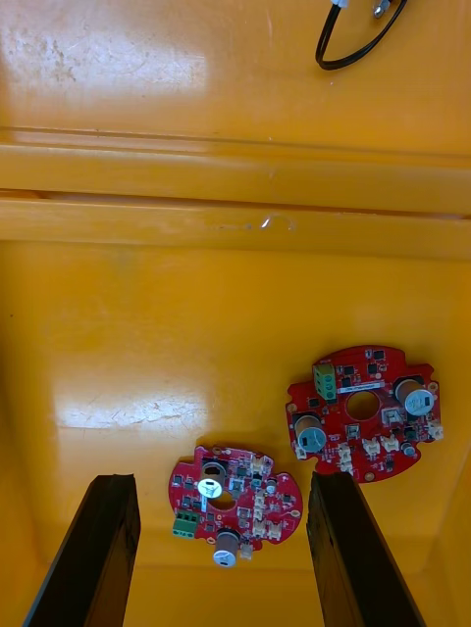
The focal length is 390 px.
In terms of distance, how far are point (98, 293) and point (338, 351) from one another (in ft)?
0.455

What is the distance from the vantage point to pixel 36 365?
22.8cm

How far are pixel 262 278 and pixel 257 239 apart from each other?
0.074m

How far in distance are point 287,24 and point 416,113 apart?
2.79 inches

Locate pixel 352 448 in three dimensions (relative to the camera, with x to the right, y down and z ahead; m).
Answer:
(0.077, 0.088, 0.234)

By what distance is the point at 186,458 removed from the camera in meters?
0.253

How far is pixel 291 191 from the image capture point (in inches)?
5.07

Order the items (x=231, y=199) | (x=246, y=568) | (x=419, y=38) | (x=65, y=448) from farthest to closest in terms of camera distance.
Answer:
(x=246, y=568) → (x=65, y=448) → (x=419, y=38) → (x=231, y=199)

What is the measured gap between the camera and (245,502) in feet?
0.829

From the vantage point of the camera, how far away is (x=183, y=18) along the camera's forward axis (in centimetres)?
16.4

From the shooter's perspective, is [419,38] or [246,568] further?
[246,568]

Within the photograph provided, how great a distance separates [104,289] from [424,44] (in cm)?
19.0

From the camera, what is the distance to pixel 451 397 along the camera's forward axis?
0.771ft

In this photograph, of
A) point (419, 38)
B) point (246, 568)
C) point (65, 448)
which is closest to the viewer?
point (419, 38)

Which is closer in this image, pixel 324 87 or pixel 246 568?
pixel 324 87

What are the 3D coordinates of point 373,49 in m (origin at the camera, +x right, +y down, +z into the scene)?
(0.065, -0.112, 0.167)

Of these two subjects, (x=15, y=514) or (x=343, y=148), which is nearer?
(x=343, y=148)

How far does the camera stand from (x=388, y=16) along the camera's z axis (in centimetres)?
16.3

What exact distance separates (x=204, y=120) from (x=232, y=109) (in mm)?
14

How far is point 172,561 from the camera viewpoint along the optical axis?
29.4 centimetres

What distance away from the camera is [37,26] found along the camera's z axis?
0.165 m

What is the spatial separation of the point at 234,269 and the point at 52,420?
0.152 meters

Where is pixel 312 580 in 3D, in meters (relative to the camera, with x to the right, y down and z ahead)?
(0.066, 0.212, 0.292)
